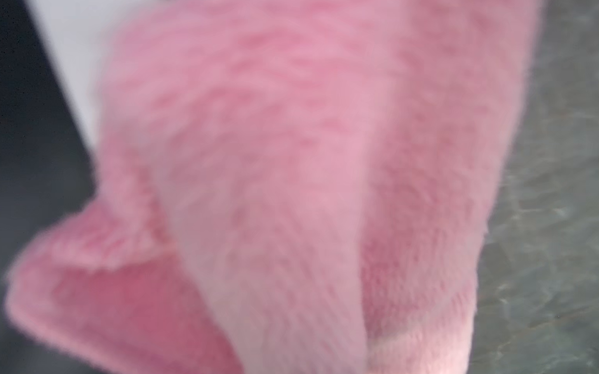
[request] How much extra distance from the camera does the point at (493,350) have compared with the point at (60,112)? In centimetres, please. Round it. Digits only.
[reply] 4
[request] How far back from the lens is the point at (571,176)? In centimetres, please. Round it. Digits only.
[reply] 9
[request] From the camera, how far is the point at (590,283)? In centimetres, please. Round it. Digits only.
[reply] 10
